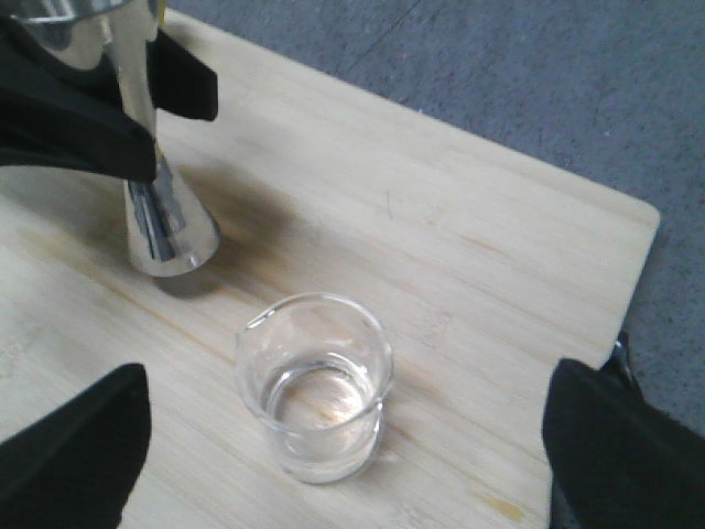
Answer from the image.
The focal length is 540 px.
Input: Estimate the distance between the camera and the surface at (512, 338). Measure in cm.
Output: approximately 23.8 cm
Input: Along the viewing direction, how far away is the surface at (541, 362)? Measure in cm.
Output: approximately 23.2 cm
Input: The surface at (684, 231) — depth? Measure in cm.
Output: approximately 30.0 cm
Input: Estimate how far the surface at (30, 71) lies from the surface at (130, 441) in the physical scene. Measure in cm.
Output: approximately 11.6 cm
